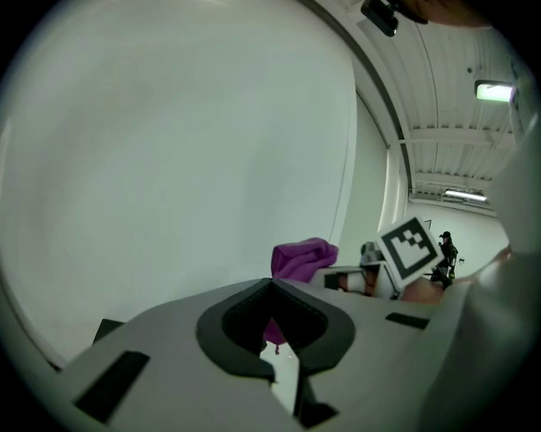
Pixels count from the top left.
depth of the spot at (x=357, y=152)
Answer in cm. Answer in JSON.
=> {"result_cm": 99.4}
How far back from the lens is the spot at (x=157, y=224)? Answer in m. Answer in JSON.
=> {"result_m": 0.221}
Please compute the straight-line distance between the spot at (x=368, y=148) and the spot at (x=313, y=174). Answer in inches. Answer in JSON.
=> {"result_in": 52.4}
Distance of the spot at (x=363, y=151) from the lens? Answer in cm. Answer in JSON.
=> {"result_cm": 107.2}
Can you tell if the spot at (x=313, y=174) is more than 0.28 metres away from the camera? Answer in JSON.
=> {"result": true}
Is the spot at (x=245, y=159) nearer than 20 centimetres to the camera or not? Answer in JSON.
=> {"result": false}
